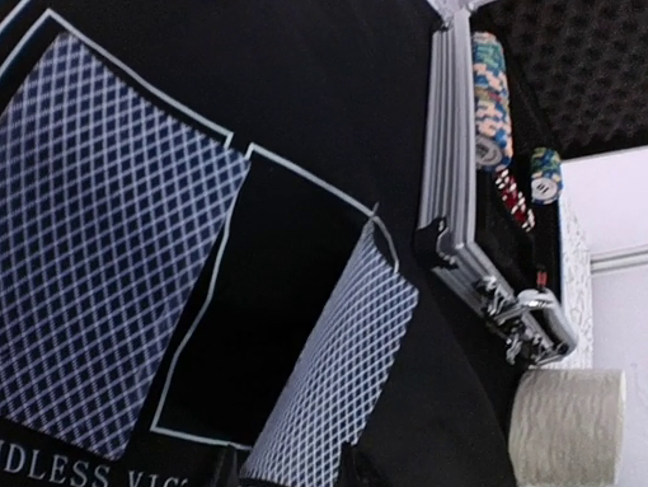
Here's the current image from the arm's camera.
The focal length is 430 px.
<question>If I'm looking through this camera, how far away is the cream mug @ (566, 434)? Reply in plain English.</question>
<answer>The z-distance from the camera to the cream mug @ (566, 434) is 9.8 in.</answer>
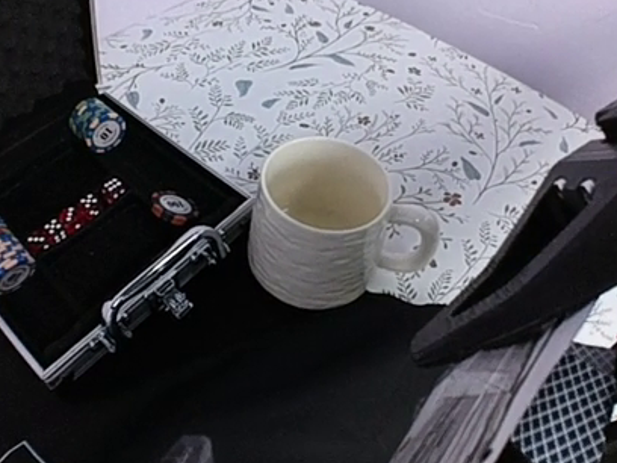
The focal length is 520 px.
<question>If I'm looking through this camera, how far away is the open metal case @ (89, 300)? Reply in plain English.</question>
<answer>The z-distance from the camera to the open metal case @ (89, 300) is 13.2 in.</answer>
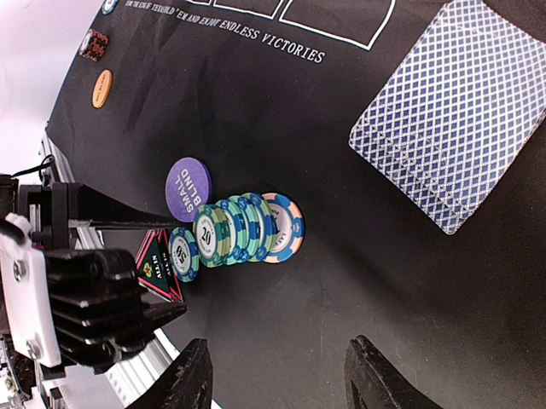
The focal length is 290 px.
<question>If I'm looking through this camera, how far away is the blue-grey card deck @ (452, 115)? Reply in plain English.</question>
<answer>The z-distance from the camera to the blue-grey card deck @ (452, 115) is 3.8 in.</answer>
